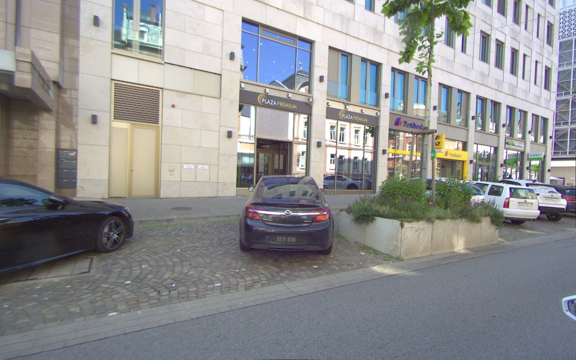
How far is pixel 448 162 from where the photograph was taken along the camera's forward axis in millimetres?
24499

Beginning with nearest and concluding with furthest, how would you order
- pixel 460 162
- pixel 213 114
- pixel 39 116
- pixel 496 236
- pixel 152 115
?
1. pixel 496 236
2. pixel 39 116
3. pixel 152 115
4. pixel 213 114
5. pixel 460 162

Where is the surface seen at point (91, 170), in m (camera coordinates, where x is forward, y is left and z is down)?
(10.52, 7.08, -0.38)

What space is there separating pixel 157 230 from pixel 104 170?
17.3 feet

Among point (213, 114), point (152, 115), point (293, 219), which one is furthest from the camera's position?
point (213, 114)

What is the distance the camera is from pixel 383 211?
628 cm

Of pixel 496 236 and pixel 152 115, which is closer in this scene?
pixel 496 236

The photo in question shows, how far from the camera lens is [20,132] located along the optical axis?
10079mm

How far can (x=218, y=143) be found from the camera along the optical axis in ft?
42.2

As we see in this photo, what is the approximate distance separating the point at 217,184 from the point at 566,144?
5335 centimetres

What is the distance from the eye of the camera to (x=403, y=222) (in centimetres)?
590

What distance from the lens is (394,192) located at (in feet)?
22.5

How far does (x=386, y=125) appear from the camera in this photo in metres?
18.3

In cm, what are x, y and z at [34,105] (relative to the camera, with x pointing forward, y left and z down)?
(1025, 885, -257)

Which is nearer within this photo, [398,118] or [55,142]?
[55,142]

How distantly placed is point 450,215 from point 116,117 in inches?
448

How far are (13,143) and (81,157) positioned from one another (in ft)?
6.93

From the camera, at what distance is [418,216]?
620cm

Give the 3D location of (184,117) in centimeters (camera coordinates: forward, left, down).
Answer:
(1213, 433, -257)

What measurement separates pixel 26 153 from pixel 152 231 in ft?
22.8

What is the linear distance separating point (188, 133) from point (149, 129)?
57.8 inches

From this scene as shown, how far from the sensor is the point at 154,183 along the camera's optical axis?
11.8 metres

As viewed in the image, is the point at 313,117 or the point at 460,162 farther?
the point at 460,162
